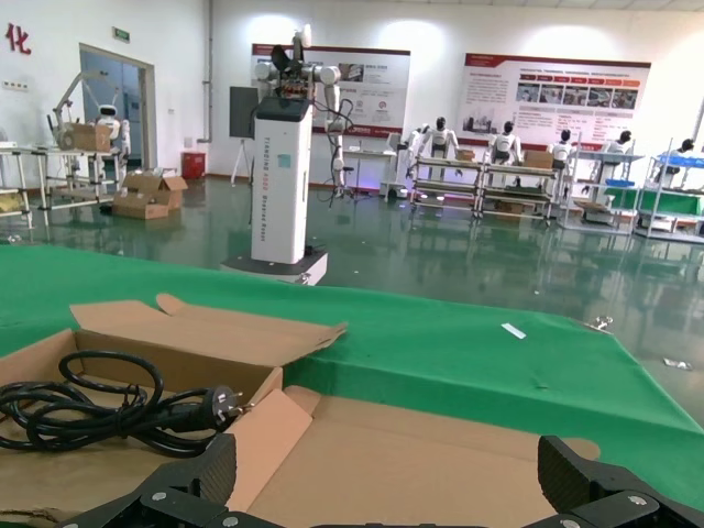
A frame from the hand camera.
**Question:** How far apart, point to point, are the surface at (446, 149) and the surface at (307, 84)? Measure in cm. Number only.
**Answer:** 396.5

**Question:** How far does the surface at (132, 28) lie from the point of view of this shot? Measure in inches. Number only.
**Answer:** 207.2

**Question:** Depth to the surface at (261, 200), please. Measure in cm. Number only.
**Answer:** 249.9

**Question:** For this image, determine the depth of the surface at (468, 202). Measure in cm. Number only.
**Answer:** 618.3

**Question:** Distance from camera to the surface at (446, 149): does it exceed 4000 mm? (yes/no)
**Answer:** Yes.

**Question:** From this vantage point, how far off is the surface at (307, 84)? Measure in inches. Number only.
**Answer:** 100.2

